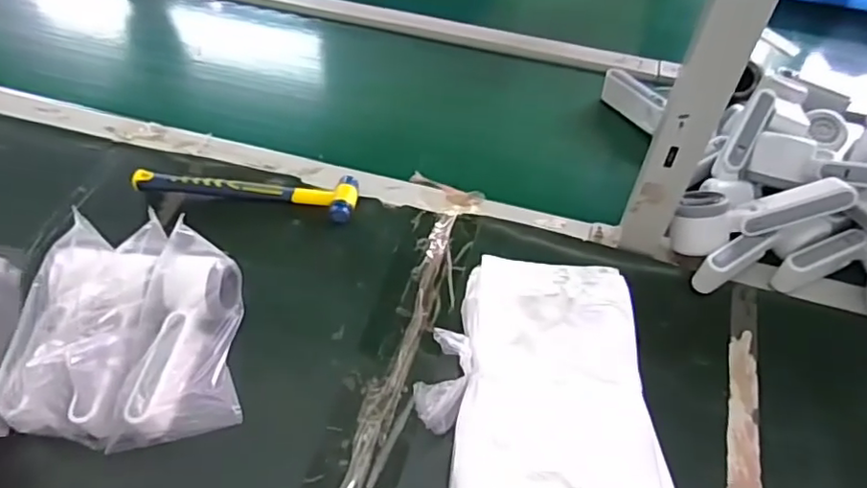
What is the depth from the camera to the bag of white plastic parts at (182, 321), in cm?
52.6
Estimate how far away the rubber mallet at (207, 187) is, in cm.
65.8
